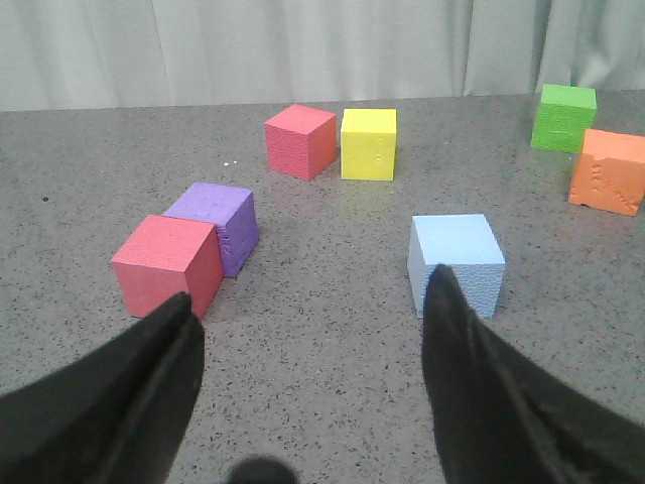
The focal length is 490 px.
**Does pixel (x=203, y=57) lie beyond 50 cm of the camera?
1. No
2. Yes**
2

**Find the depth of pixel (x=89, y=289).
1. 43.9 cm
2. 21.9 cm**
1

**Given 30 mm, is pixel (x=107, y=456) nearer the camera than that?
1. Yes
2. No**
2

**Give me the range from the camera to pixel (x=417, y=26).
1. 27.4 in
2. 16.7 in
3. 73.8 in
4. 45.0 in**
1

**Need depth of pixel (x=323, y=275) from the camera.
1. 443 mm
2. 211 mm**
1

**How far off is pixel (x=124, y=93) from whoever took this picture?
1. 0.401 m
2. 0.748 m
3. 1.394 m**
2

